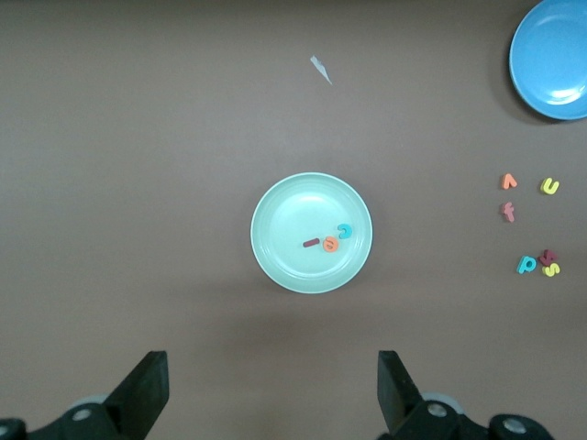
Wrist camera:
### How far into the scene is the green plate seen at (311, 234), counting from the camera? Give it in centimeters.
59.8 cm

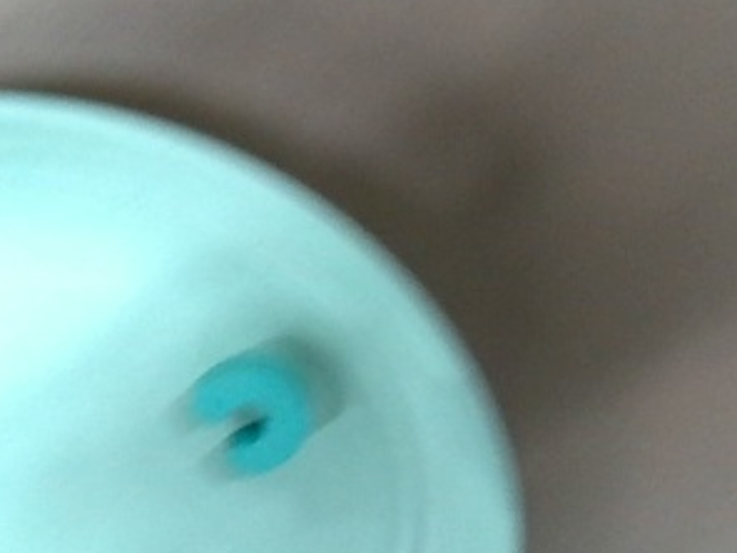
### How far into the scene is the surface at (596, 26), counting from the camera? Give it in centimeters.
18.8 cm

